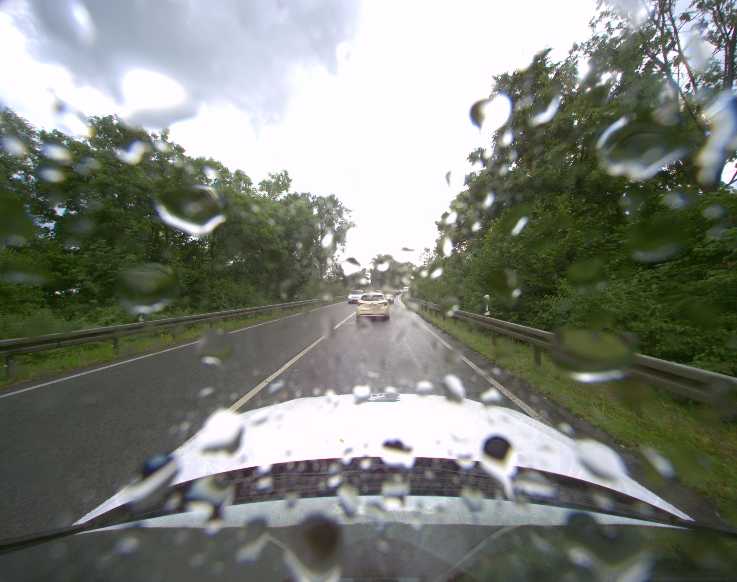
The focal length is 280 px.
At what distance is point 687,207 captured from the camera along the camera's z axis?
5569 millimetres

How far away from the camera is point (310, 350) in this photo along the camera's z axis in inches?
278

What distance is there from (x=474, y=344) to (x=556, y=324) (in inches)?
92.5

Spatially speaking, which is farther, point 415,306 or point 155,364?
point 415,306

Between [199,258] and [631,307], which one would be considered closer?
[631,307]

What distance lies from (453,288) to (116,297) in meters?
15.4

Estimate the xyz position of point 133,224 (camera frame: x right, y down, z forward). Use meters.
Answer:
(-9.81, -2.61, 11.29)

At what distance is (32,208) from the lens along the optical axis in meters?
11.8

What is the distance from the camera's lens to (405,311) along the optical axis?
20.4 meters

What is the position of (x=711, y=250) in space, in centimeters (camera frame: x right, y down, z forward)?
(578, -65, 471)

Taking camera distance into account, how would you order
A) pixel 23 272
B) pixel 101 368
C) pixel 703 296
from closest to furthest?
pixel 703 296
pixel 101 368
pixel 23 272

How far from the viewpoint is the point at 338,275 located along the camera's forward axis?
71040 millimetres

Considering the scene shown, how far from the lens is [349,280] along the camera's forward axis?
71.4m

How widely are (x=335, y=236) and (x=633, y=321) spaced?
2267 inches

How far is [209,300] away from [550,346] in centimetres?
1623

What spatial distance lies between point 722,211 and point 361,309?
11302 millimetres

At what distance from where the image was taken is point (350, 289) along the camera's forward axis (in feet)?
227

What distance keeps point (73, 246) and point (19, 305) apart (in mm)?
4160

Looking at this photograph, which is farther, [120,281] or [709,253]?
[120,281]

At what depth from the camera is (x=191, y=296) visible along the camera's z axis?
14.6 metres

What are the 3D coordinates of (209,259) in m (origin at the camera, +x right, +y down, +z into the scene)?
(-10.72, -1.97, 18.03)

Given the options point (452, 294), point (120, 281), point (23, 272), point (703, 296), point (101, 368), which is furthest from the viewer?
point (452, 294)

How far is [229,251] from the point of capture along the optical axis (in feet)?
80.1
